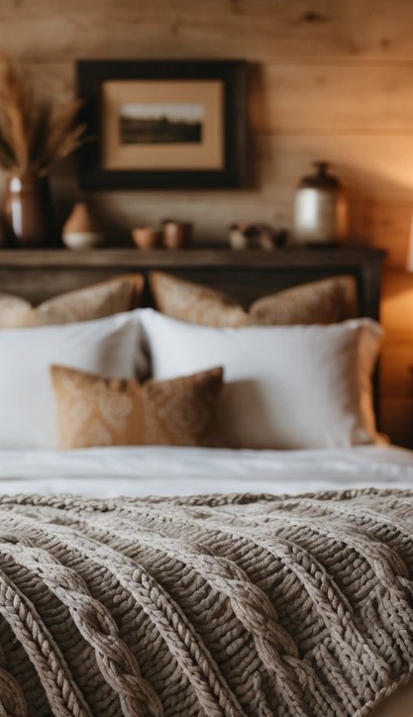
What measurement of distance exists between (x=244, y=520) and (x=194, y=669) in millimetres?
405

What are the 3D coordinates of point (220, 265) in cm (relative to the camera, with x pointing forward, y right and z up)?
(385, 4, 29)

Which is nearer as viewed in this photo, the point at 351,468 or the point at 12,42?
the point at 351,468

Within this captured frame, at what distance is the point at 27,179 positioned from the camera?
152 inches

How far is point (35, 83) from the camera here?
13.2 ft

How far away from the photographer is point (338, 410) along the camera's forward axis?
11.0ft

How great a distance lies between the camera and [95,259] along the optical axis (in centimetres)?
383

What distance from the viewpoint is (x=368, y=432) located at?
11.3ft

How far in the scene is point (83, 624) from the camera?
182 cm

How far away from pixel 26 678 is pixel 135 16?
274 cm

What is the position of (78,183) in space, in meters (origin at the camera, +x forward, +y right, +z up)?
(4.04, -0.43, 0.58)

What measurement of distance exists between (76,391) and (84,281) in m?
0.78

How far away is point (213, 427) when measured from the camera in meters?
3.18

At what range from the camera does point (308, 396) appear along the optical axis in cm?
334

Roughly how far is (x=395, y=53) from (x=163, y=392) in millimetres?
1598

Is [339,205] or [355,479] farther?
[339,205]

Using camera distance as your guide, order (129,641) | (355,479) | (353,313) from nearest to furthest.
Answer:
(129,641)
(355,479)
(353,313)

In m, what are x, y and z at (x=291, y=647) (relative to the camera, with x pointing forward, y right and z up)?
(1.88, 0.13, -0.45)

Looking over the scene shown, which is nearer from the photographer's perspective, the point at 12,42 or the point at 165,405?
the point at 165,405

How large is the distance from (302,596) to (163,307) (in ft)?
6.34

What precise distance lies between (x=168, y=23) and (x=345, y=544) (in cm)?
250

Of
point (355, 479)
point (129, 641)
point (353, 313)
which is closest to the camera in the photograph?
point (129, 641)

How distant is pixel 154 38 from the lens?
4028mm
